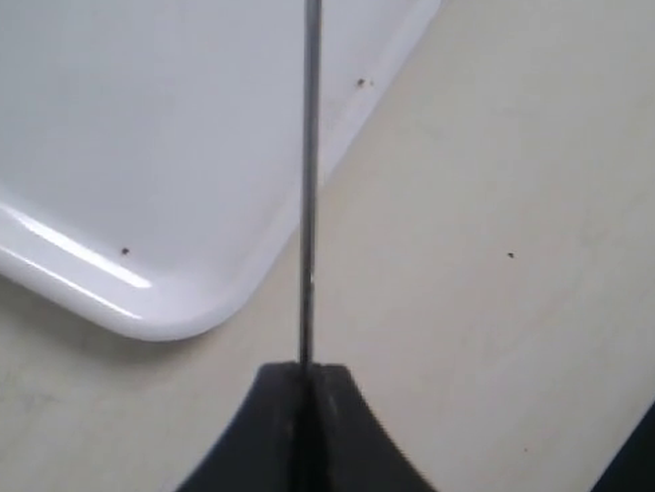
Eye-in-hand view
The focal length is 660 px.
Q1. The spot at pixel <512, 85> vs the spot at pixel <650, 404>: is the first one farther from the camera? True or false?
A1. false

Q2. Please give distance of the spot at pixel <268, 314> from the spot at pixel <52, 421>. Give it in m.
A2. approx. 0.072 m

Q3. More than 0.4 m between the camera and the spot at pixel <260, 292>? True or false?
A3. false

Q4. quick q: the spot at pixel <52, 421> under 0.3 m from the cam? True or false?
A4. true

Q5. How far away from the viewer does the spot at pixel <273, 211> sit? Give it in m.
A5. approx. 0.202 m

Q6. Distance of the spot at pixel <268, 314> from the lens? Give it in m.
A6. approx. 0.211 m

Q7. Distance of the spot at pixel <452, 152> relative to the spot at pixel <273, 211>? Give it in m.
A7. approx. 0.062 m

